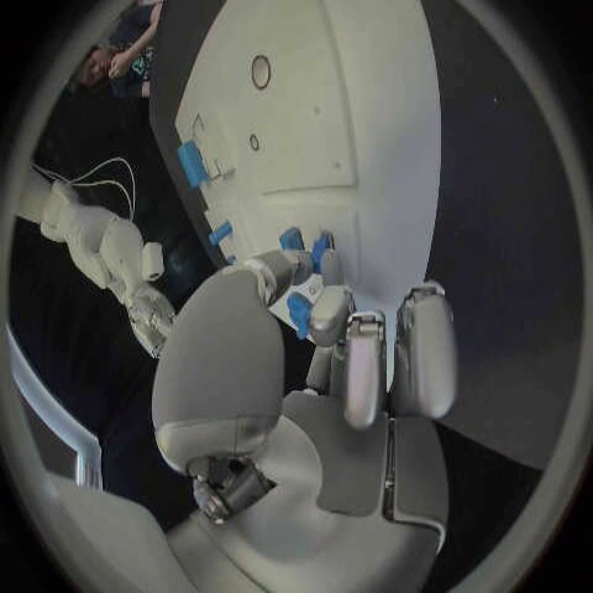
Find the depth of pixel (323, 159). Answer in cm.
Depth: 9.6 centimetres.

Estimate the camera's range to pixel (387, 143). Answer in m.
Depth: 0.071 metres.

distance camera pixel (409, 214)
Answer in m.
It's 0.085 metres away.

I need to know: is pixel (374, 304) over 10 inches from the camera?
No

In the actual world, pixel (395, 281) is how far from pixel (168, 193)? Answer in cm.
68.7 centimetres

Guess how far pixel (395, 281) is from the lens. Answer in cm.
Roughly 11.7 centimetres from the viewpoint.

